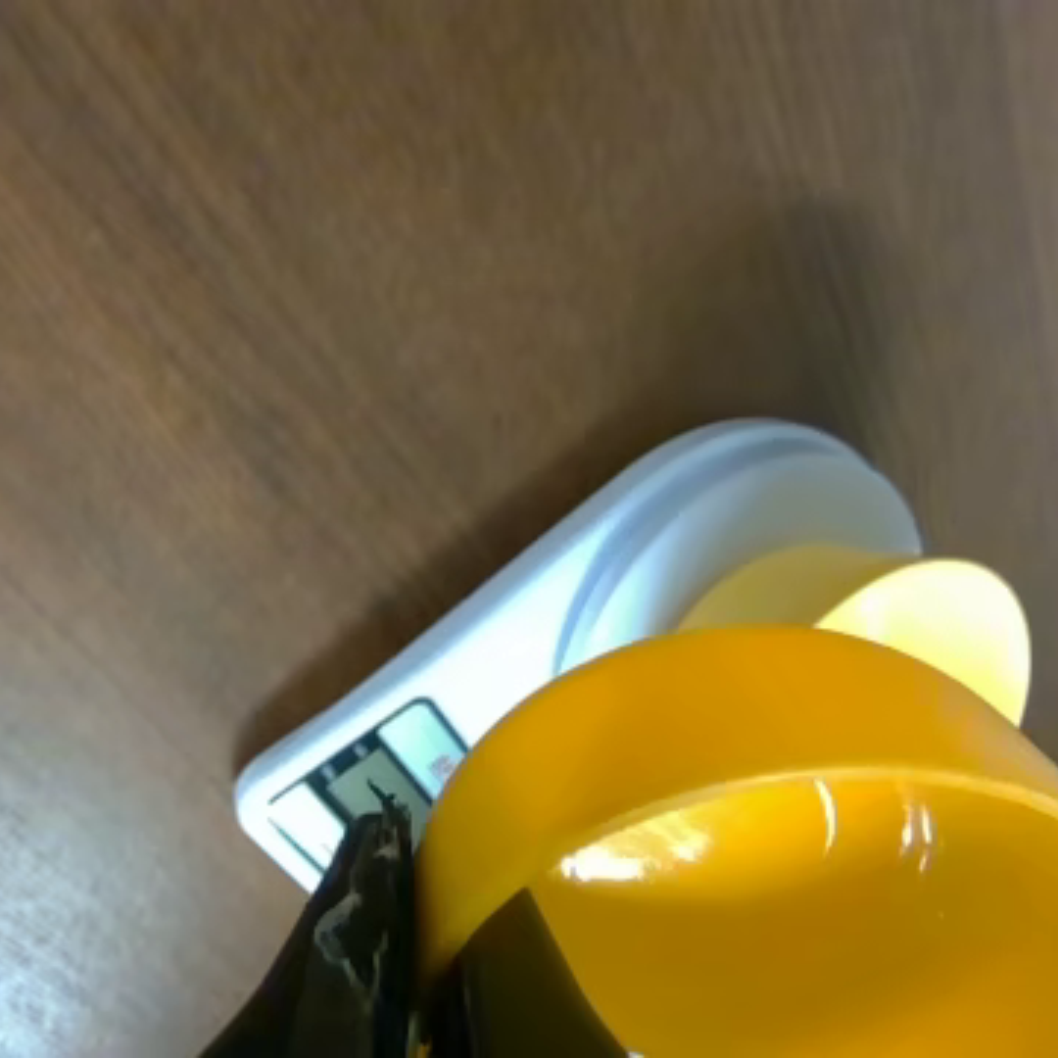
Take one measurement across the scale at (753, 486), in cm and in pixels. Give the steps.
Physical size ≈ 21.0 cm
Edges: (240, 808), (862, 459)
Apparent size = sqrt((862 - 240)^2 + (808 - 459)^2) = 713 px
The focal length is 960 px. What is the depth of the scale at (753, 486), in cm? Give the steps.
Distance = focal length * physical size / apparent size = 960 * 21.0 / 713 = 28.3 cm
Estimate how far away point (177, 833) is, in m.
0.269
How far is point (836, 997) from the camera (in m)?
0.106
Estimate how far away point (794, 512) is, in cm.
28.1
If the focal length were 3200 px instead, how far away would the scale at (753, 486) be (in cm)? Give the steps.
Distance = focal length * physical size / apparent size = 3200 * 21.0 / 713 = 94.2 cm
